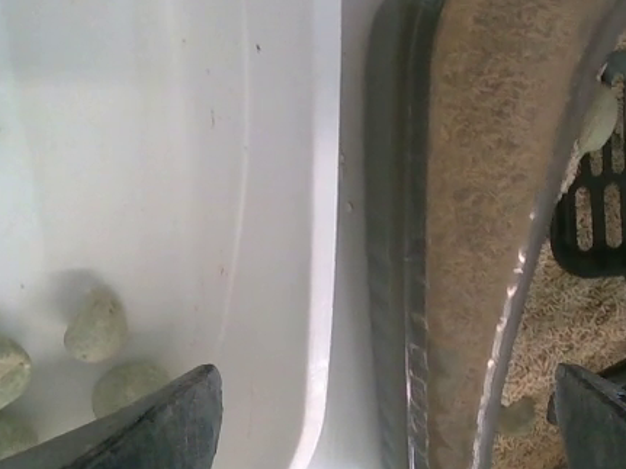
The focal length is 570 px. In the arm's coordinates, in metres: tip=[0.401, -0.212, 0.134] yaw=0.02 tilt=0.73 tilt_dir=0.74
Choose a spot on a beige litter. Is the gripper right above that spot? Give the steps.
Beige litter: pixel (572, 323)
Spot straight below the gripper: (317, 325)
Error right in the picture ≈ 0.216 m
Error up in the picture ≈ -0.084 m
Picture right, in the arm's axes = (cos(yaw), sin(yaw)) = (cos(0.02), sin(0.02)) = (1.000, 0.020)
Picture up, in the arm's axes = (-sin(yaw), cos(yaw)) = (-0.020, 1.000)
Move = error right * picture right + error up * picture up = 0.216 * (1.000, 0.020) + (-0.084) * (-0.020, 1.000) = (0.218, -0.080) m
Goal = tip + move = (0.401, -0.212) + (0.218, -0.080) = (0.619, -0.292) m
Distance to move = sqrt(0.218^2 + (-0.080)^2) = 0.232 m
Lined up (within 0.02 m)? 0.232 >= 0.02, so no
